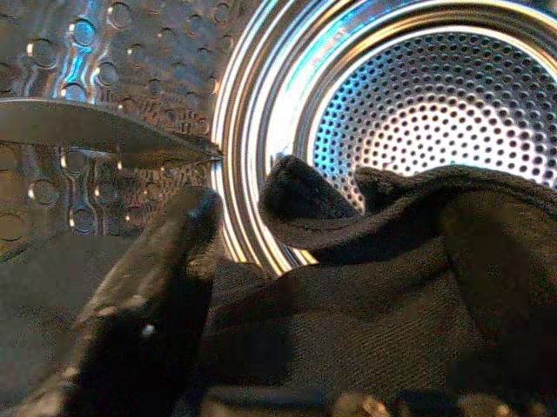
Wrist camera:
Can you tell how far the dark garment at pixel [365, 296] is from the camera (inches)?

3.8

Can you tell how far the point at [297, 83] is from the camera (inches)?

20.2

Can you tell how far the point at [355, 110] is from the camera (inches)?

20.0

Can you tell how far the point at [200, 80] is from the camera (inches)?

19.7

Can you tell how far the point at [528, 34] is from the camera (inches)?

15.5

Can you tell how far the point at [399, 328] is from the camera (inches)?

3.4

